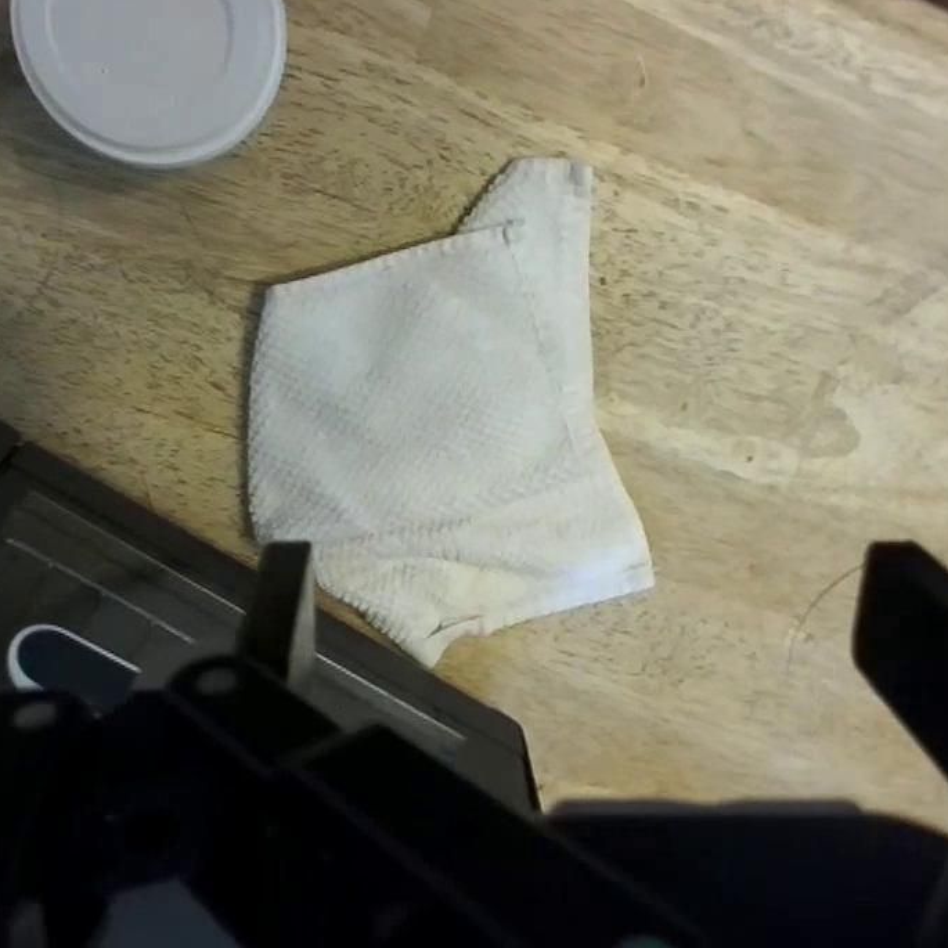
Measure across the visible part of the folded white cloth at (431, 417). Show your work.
Actual size ≈ 20.4 cm
Endpoints: (406, 248), (465, 637)
Apparent size = sqrt((465 - 406)^2 + (637 - 248)^2) = 393 px
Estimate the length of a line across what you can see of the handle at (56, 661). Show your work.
Actual size ≈ 3.9 cm
Endpoints: (6, 650), (135, 679)
Apparent size = sqrt((135 - 6)^2 + (679 - 650)^2) = 132 px
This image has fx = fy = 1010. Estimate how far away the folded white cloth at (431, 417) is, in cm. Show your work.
Distance from the camera = focal length * actual size / apparent size = 1010 * 20.4 / 393 = 52.4 cm
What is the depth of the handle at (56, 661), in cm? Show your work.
Distance from the camera = focal length * actual size / apparent size = 1010 * 3.9 / 132 = 29.8 cm
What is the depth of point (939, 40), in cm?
47.7
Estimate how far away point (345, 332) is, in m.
0.47
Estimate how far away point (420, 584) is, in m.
0.52
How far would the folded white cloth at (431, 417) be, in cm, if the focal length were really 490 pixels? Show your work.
Distance from the camera = focal length * actual size / apparent size = 490 * 20.4 / 393 = 25.4 cm
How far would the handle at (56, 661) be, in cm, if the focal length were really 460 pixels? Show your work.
Distance from the camera = focal length * actual size / apparent size = 460 * 3.9 / 132 = 13.6 cm
